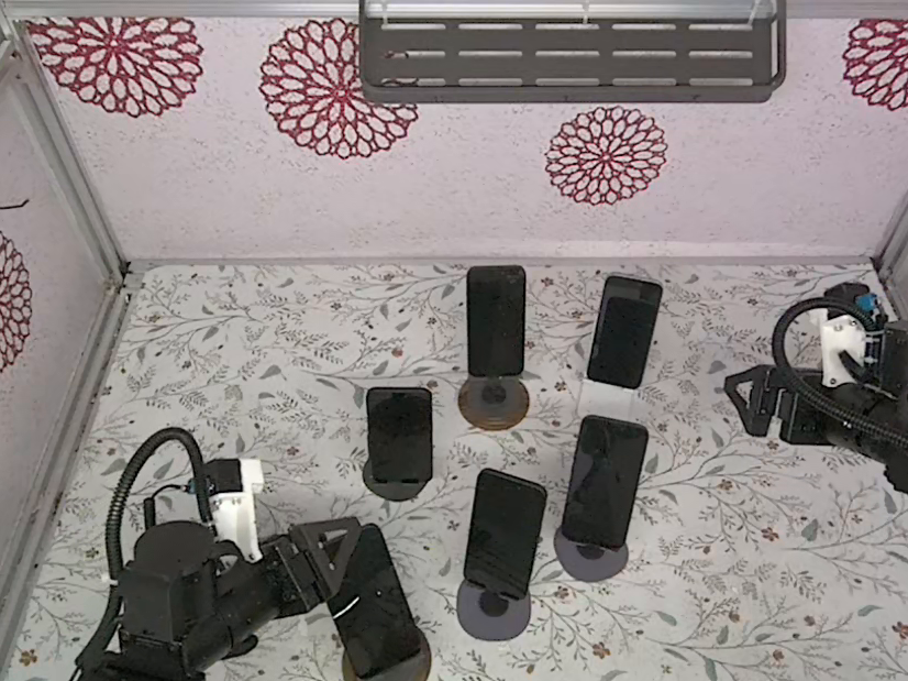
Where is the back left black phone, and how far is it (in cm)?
(496, 305), 97.6 cm
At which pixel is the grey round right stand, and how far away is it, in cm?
(585, 560), 93.7 cm
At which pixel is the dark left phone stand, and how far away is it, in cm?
(387, 479), 96.1 cm
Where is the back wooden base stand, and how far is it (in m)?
(489, 403), 1.074 m
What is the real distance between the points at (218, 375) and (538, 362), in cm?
43.5
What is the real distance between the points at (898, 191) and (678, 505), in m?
0.60
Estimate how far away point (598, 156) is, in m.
1.16
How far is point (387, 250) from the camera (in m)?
1.27
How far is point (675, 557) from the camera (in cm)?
94.4
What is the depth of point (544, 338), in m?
1.15
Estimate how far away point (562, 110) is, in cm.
109.2
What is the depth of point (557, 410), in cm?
107.4
